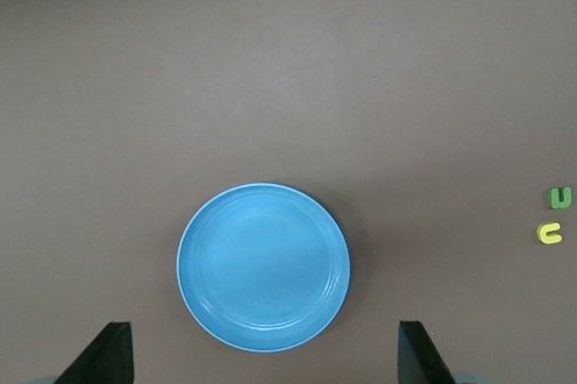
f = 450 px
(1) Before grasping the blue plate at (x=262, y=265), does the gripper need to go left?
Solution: Yep
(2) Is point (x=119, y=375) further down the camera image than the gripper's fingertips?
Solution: Yep
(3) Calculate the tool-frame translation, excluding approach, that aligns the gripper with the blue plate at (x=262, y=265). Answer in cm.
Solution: Left by 3.0 cm, then down by 9.5 cm
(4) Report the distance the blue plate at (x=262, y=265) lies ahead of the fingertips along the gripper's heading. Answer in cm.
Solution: 36.0 cm
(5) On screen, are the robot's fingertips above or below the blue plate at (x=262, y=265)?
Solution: Below
